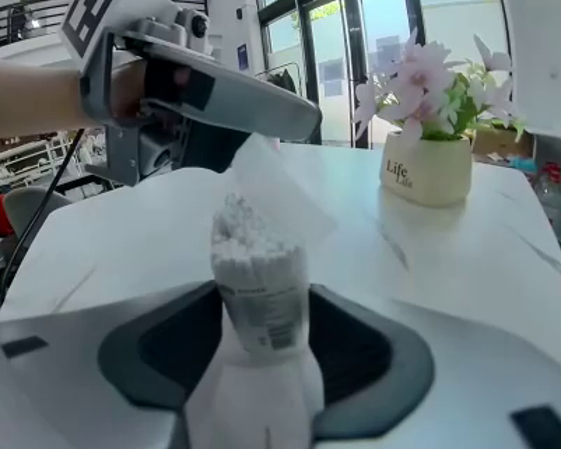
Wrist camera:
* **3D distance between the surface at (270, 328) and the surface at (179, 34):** 18.3 cm.
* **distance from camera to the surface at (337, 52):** 224.2 cm.
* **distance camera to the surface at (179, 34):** 9.5 cm.
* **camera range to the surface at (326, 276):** 16.4 cm.
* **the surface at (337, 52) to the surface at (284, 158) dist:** 286.9 cm.
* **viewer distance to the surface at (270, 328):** 9.7 cm.
